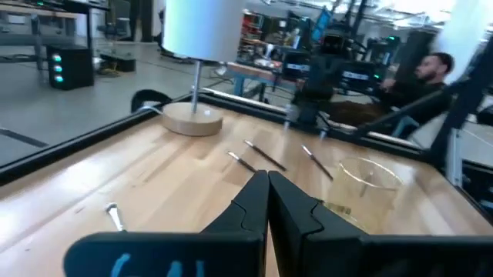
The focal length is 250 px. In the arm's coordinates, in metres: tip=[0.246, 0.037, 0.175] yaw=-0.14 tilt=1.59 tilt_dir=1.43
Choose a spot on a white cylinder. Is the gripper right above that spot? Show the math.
White cylinder: at (202, 23)
Where the gripper would land: below the image
Error right in the image ~ -0.115 m
Error up in the image ~ 0.409 m
Image right, in the arm's axes = (cos(yaw), sin(yaw)) = (cos(-0.14), sin(-0.14)) = (0.990, -0.140)
Image up, in the arm's axes = (-sin(yaw), cos(yaw)) = (0.140, 0.990)
Move = error right * image right + error up * image up = -0.115 * (0.990, -0.140) + 0.409 * (0.140, 0.990) = (-0.057, 0.421) m
New position = tip + move = (0.246, 0.037) + (-0.057, 0.421) = (0.189, 0.458) m
Length of the move = sqrt((-0.057)**2 + 0.421**2) = 0.425 m
Lined up (within 0.02 m)? 0.425 >= 0.02, so no
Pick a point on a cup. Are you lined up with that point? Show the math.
Cup: at (365, 185)
Where the gripper would land: below the image
Error right in the image ~ 0.144 m
Error up in the image ~ 0.163 m
Image right, in the arm's axes = (cos(yaw), sin(yaw)) = (cos(-0.14), sin(-0.14)) = (0.990, -0.140)
Image up, in the arm's axes = (-sin(yaw), cos(yaw)) = (0.140, 0.990)
Move = error right * image right + error up * image up = 0.144 * (0.990, -0.140) + 0.163 * (0.140, 0.990) = (0.165, 0.141) m
New position = tip + move = (0.246, 0.037) + (0.165, 0.141) = (0.411, 0.178) m
Length of the move = sqrt(0.165**2 + 0.141**2) = 0.217 m
Lined up (within 0.02 m)? 0.217 >= 0.02, so no
